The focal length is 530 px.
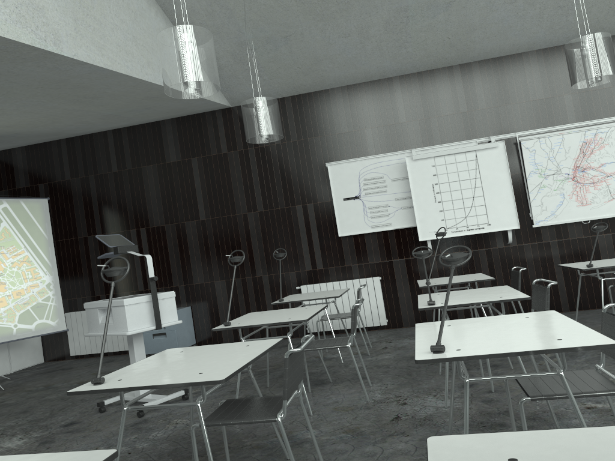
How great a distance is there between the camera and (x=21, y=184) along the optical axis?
802 cm

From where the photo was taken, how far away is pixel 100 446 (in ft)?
11.7

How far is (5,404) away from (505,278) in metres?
5.72

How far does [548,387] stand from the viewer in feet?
7.40

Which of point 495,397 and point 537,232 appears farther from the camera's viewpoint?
point 537,232

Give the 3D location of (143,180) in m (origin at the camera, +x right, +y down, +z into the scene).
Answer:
(-2.35, -0.72, 7.62)

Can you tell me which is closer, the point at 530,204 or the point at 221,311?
the point at 530,204

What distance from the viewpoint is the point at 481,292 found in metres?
3.96

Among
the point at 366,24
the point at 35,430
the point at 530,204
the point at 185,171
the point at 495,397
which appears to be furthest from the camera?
the point at 185,171

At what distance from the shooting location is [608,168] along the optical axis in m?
6.29

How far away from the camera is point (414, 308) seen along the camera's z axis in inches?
269

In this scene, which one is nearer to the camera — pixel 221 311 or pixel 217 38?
pixel 217 38

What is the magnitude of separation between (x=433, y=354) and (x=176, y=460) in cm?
188

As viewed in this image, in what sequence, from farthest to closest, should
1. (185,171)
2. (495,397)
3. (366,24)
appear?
(185,171), (366,24), (495,397)

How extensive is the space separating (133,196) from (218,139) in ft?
4.92

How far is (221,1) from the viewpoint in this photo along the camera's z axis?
558 centimetres

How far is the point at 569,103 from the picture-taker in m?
6.54

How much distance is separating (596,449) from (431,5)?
5669 millimetres

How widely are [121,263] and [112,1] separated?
13.3 ft

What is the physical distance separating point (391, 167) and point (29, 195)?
17.6 feet

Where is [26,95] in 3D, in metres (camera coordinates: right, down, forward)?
(-2.51, -1.21, 4.76)

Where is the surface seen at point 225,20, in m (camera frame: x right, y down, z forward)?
(-0.90, -2.30, 5.84)

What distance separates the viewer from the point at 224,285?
7335 mm
